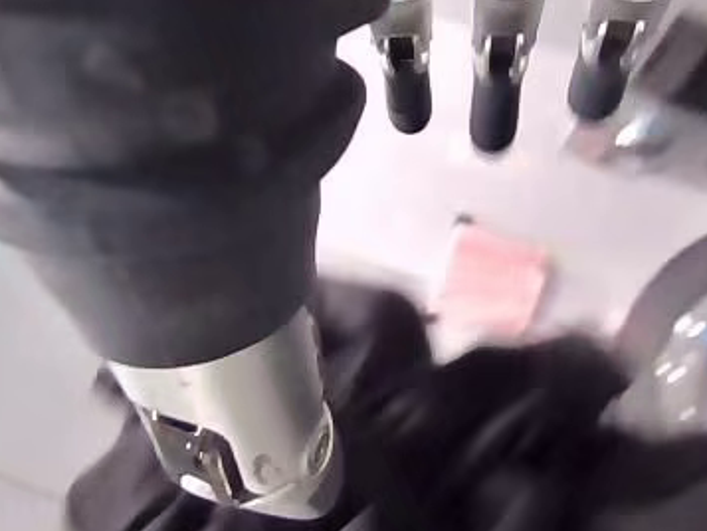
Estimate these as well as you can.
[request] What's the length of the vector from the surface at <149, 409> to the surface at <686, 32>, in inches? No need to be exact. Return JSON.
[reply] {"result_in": 15}
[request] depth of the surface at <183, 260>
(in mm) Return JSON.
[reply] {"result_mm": 63}
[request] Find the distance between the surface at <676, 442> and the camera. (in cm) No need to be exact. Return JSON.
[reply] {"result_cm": 21}
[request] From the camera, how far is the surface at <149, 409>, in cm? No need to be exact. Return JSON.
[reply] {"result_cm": 8}
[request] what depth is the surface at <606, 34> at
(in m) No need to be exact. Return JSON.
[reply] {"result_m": 0.13}
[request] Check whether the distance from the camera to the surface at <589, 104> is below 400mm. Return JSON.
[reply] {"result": true}
